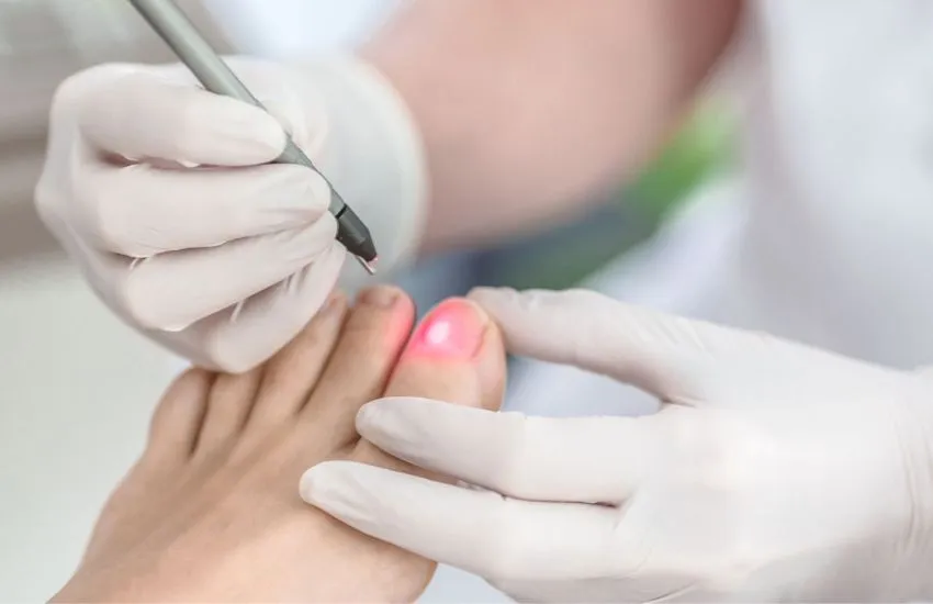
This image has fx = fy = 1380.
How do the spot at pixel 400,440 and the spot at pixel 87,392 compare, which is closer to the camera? The spot at pixel 400,440.
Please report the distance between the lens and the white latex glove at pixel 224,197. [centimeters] 34.0 cm.
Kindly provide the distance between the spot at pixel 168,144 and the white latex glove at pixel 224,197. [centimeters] 1.9 cm.
